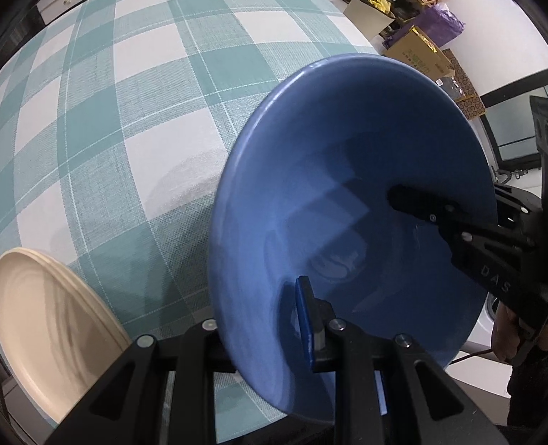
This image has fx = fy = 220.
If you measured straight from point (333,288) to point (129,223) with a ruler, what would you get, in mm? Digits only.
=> 155
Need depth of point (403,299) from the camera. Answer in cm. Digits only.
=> 14.1
